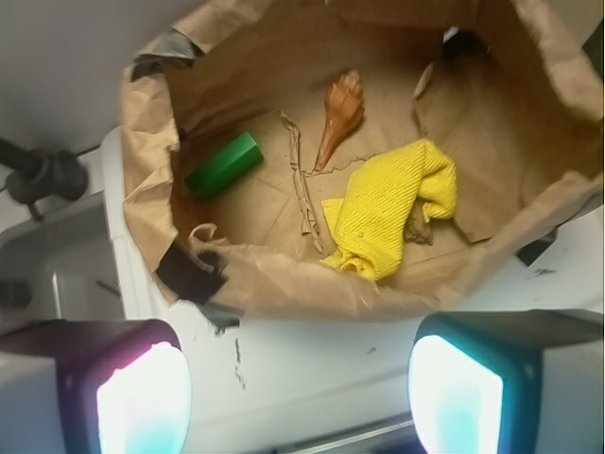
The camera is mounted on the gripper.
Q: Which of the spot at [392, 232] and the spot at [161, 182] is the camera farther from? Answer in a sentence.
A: As for the spot at [392, 232] and the spot at [161, 182], the farther away is the spot at [392, 232].
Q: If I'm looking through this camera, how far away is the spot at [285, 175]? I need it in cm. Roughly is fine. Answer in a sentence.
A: The distance between the camera and the spot at [285, 175] comes out to 26 cm.
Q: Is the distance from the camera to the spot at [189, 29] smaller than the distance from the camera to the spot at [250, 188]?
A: Yes.
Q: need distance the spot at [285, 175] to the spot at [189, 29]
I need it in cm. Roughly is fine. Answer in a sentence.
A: The distance from the spot at [285, 175] to the spot at [189, 29] is 12 cm.
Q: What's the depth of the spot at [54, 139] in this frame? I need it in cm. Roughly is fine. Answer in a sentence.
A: The spot at [54, 139] has a depth from the camera of 27 cm.
